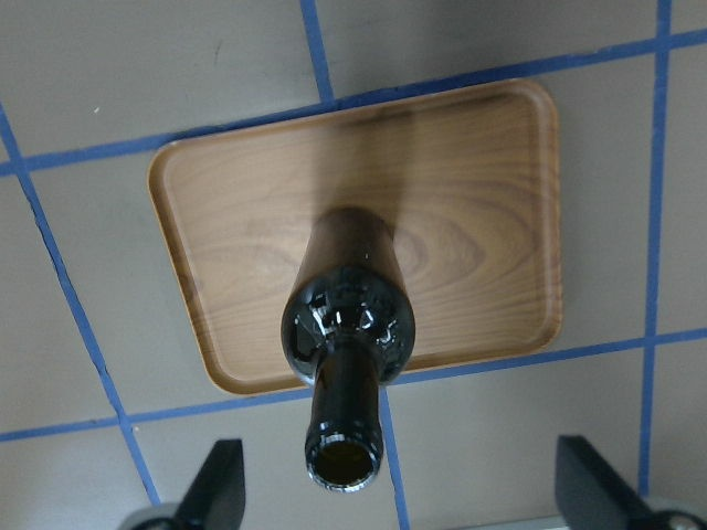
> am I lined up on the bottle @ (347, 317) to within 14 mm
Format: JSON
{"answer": false}
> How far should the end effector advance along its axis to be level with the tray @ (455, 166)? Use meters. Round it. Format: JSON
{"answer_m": 0.25}
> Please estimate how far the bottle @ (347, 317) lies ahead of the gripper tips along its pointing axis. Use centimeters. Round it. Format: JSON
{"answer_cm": 8}
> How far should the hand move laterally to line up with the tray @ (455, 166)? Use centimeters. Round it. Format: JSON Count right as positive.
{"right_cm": 6}
